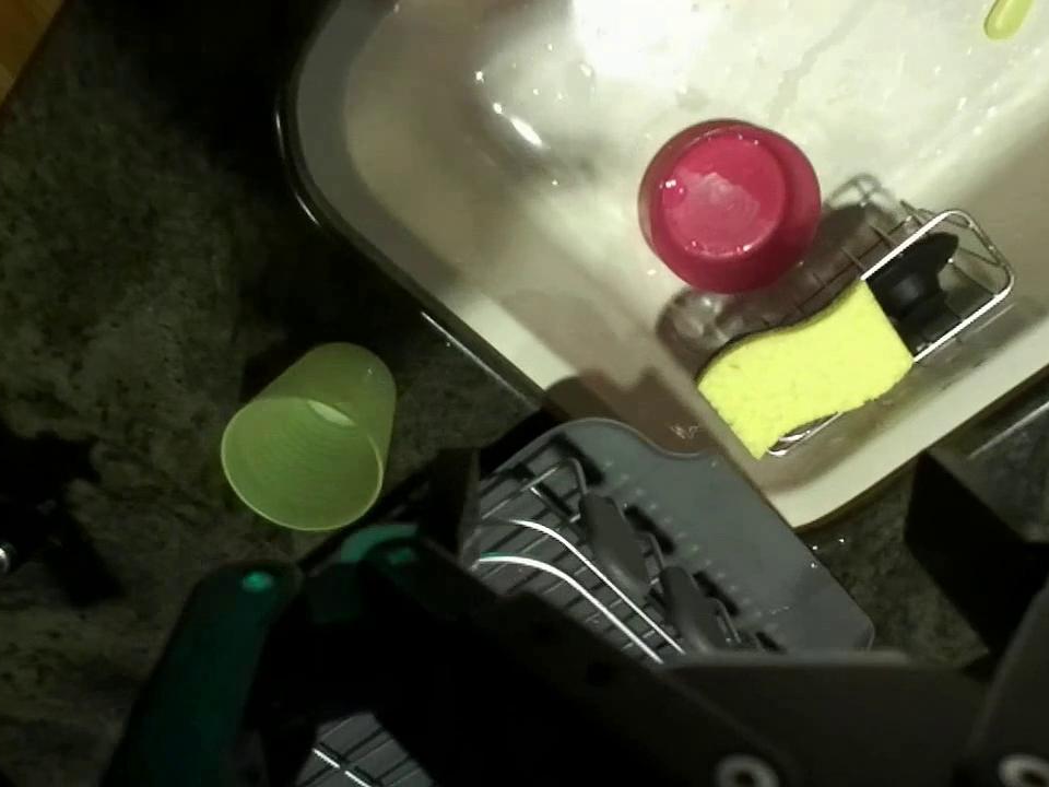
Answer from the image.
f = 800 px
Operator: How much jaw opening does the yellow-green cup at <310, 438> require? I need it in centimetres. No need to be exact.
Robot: around 10 centimetres
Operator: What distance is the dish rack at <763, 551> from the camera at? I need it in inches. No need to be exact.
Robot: around 18 inches
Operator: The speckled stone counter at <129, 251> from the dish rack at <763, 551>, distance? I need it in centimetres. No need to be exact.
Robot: around 38 centimetres
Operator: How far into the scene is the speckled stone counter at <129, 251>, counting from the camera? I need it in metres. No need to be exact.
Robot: around 0.42 metres
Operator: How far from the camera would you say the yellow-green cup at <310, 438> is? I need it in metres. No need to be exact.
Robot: around 0.38 metres
